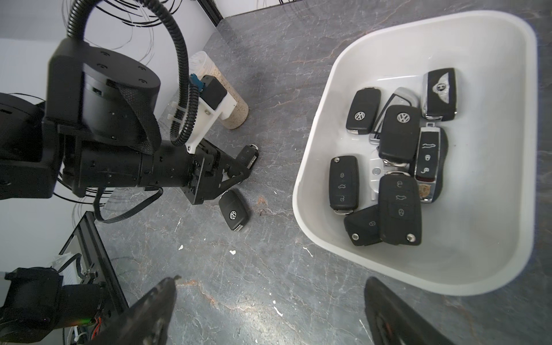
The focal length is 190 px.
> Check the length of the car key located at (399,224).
Along its longest axis, the car key located at (399,224) measures 68 millimeters.
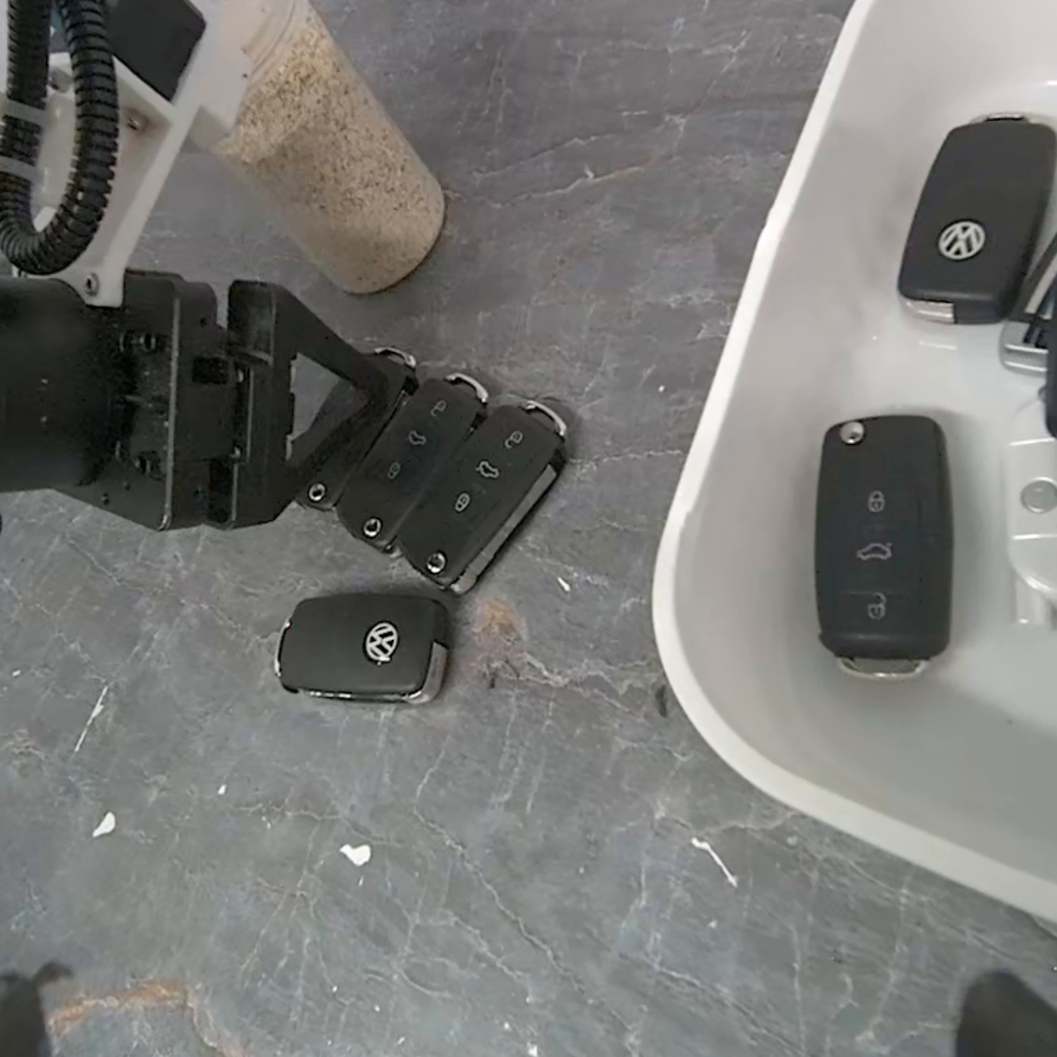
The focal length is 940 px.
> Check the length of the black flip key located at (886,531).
Along its longest axis, the black flip key located at (886,531) measures 66 millimeters.
